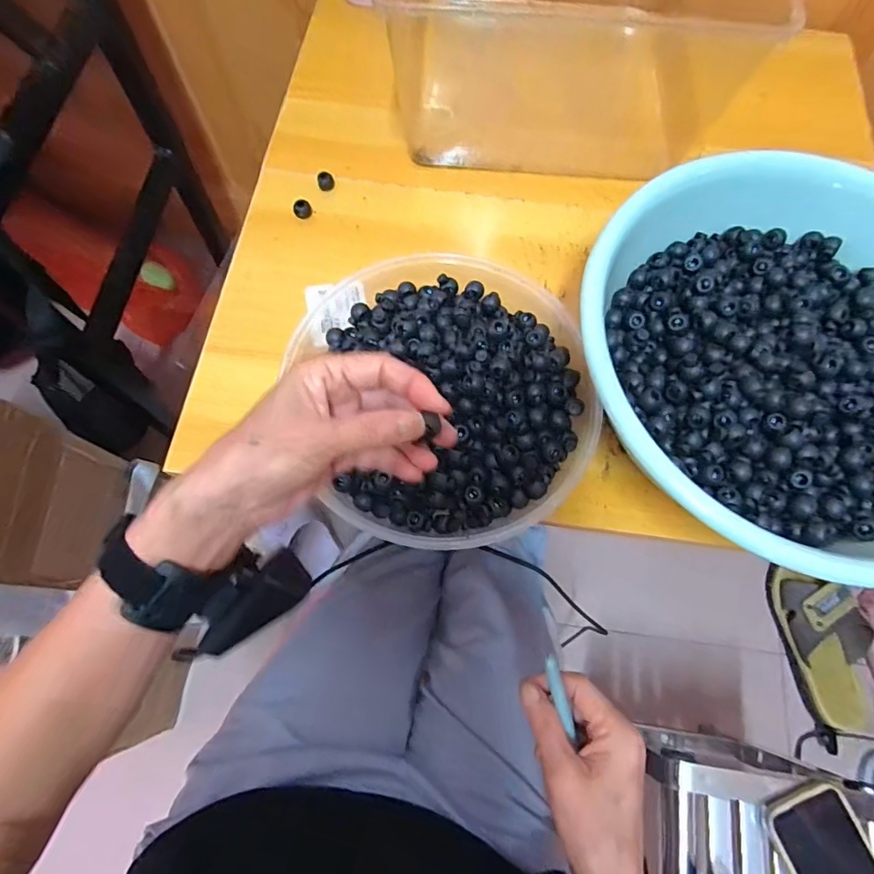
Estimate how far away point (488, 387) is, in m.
0.35
